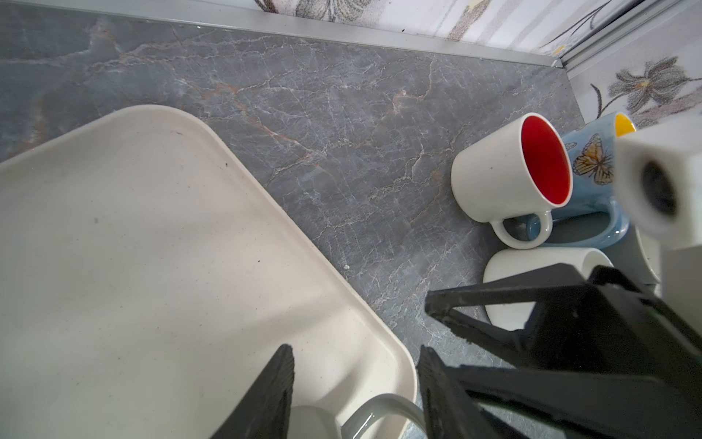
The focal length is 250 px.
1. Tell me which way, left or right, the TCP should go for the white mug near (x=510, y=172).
Right.
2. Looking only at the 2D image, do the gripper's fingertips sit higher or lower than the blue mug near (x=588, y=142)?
Lower.
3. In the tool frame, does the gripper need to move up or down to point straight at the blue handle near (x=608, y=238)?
Down.
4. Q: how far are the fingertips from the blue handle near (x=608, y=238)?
Around 264mm.
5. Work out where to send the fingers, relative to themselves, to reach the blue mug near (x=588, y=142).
221mm right, 43mm up and 174mm forward.
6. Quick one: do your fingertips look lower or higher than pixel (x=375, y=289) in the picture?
Lower.
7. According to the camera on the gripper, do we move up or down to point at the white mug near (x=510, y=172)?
Up.
